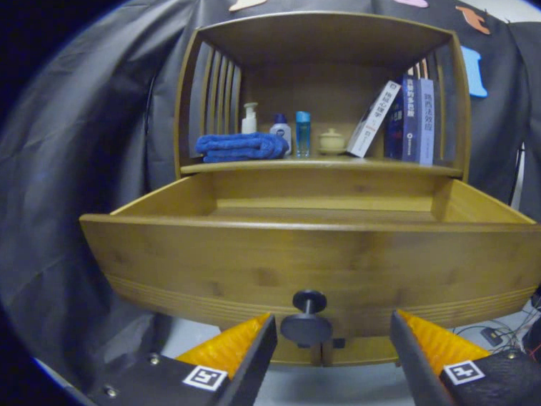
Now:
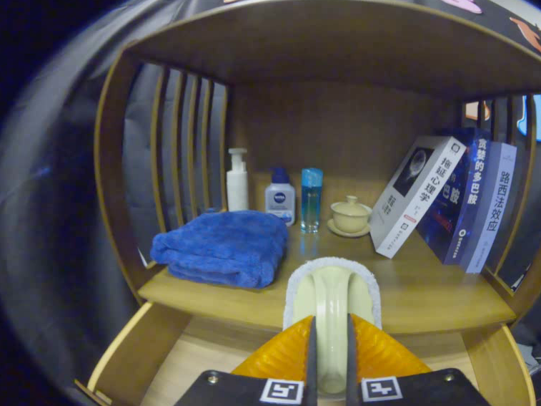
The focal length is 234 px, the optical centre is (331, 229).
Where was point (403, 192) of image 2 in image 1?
[365, 119]
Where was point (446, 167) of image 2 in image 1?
[388, 97]
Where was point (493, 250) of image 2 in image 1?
[435, 144]
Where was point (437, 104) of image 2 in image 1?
[389, 73]
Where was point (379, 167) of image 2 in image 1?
[351, 113]
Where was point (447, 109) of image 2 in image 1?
[396, 75]
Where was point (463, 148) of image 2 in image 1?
[398, 86]
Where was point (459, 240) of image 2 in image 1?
[409, 141]
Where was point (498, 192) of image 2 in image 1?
[425, 106]
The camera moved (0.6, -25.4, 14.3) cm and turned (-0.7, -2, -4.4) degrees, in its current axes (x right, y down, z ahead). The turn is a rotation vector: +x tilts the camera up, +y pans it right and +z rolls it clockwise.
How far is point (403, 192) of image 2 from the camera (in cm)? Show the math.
In image 1: (365, 119)
Lens distortion: too large to triangulate
Depth: about 39.9 cm
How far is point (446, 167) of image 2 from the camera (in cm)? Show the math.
In image 1: (388, 97)
Lens distortion: too large to triangulate
Depth: about 32.8 cm
